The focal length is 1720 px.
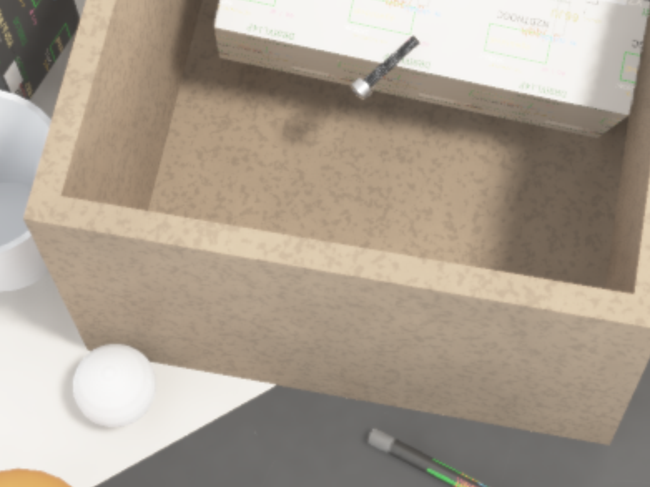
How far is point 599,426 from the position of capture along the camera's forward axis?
2.648 ft

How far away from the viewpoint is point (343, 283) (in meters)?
0.70

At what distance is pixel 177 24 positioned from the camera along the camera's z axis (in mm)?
872

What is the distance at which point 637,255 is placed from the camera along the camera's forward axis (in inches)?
27.38

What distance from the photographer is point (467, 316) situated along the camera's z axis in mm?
704

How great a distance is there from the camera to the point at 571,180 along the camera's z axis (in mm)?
881

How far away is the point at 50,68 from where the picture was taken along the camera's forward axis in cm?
91.6

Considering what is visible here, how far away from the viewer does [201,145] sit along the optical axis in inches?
35.21

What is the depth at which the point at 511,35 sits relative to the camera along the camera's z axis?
803mm

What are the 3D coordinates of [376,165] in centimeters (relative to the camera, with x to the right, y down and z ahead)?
(2.7, -4.0, 88.7)

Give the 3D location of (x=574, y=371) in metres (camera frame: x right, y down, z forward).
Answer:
(0.107, 0.055, 0.741)

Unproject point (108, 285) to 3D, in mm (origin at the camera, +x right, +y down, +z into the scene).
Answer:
(-95, 18, 756)
